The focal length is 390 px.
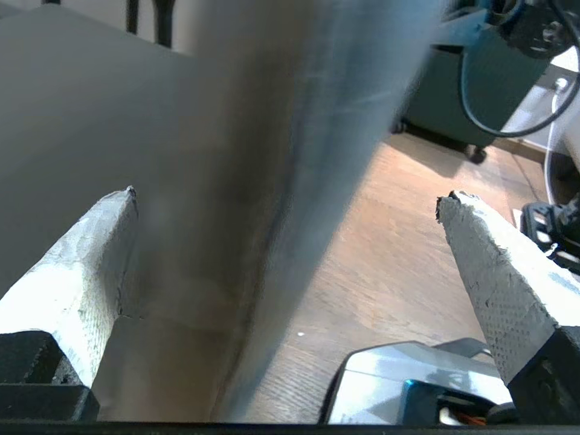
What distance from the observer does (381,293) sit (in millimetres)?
958

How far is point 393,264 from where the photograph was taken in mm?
1035

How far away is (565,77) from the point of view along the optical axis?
4.210 feet

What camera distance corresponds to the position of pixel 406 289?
98.8cm

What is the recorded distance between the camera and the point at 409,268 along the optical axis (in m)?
1.04

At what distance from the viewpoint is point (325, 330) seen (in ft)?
2.77

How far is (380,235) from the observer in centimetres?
109.8

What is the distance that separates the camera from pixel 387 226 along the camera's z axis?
44.45 inches

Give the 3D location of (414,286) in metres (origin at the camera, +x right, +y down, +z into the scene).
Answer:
(0.308, 0.173, 1.001)

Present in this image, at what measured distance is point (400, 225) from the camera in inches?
45.21
